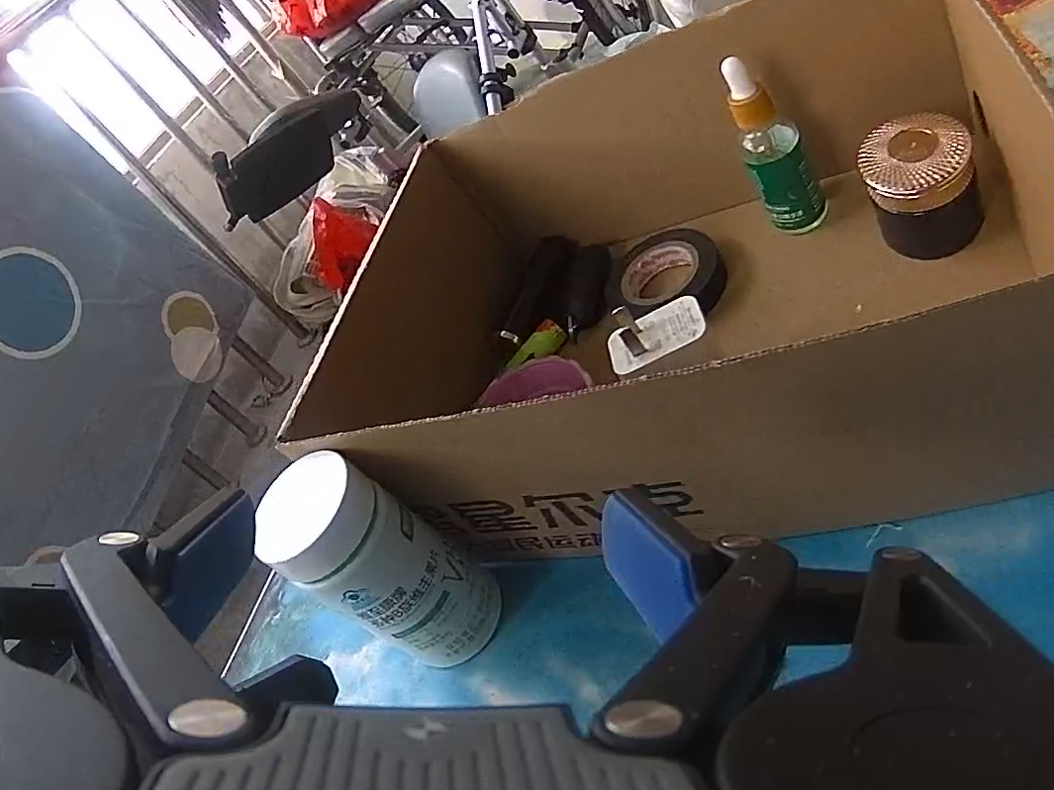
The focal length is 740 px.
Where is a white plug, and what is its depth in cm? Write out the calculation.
Location: (659, 334)
Endpoints: (609, 358), (701, 312)
Size in the image = √((701 − 609)² + (358 − 312)²) = 103 px
Real size ≈ 4.5 cm
Depth = focal length × real size ÷ size in the image = 740 × 4.5 ÷ 103 = 32.3 cm
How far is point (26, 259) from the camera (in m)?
1.285
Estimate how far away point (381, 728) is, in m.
0.056
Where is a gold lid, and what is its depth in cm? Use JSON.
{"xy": [921, 190], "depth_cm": 26.5}
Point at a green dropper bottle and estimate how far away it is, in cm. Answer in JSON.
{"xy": [773, 150], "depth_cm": 33.1}
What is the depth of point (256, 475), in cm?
152.9
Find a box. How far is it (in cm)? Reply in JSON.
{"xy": [813, 438], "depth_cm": 20.6}
